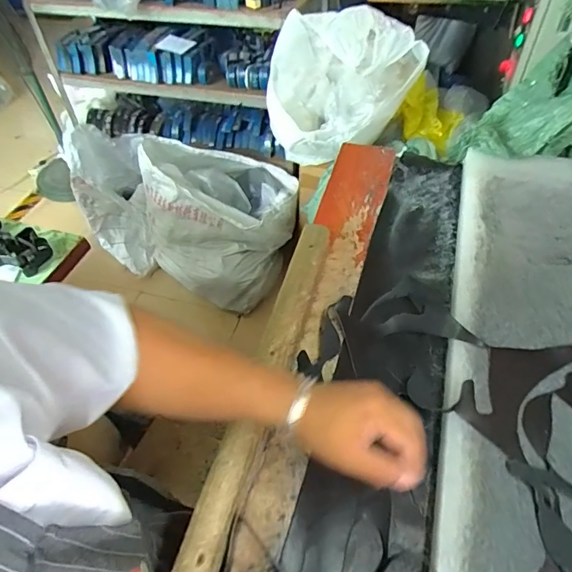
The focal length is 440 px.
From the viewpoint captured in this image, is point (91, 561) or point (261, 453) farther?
point (261, 453)

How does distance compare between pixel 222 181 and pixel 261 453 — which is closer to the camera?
pixel 261 453

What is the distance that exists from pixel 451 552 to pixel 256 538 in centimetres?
18.9

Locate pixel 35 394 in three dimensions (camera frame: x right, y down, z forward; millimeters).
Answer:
(-130, 56, 227)

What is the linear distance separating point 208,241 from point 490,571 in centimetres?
147.3

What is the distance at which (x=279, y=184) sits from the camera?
1.77m

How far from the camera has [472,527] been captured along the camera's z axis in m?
0.43

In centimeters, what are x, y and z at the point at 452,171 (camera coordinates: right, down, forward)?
(32.8, -22.5, 86.0)

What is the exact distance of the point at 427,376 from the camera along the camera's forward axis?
1.876 feet

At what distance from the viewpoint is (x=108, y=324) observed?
0.35m

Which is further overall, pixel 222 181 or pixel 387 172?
pixel 222 181

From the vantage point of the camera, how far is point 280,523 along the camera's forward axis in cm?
45.3

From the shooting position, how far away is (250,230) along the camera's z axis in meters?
1.70

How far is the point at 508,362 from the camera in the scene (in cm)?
54.5

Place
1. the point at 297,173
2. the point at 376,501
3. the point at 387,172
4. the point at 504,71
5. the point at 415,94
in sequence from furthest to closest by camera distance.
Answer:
the point at 297,173 → the point at 415,94 → the point at 504,71 → the point at 387,172 → the point at 376,501

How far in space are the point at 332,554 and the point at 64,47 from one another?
169.6 cm

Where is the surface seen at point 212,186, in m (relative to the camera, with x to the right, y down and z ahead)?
(-0.283, -0.383, 1.680)

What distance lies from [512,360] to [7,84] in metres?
2.62

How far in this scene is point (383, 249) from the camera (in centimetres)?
71.4

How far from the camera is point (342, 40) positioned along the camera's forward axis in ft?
4.45

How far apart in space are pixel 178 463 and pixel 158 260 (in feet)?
2.74

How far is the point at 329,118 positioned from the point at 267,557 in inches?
49.23

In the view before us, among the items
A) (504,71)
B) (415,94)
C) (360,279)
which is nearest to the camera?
(360,279)
